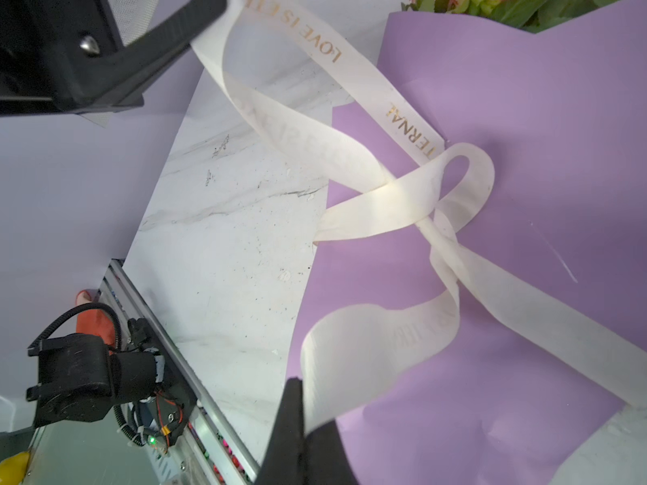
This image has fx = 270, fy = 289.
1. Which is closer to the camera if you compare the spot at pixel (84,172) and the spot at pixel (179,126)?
the spot at pixel (84,172)
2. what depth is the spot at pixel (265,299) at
13.0 inches
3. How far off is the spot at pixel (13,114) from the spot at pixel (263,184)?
10.9 inches
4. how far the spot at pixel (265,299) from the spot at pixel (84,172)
18.1 inches
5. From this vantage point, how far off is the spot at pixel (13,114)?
4.1 inches
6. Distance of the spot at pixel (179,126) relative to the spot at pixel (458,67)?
22.7 inches
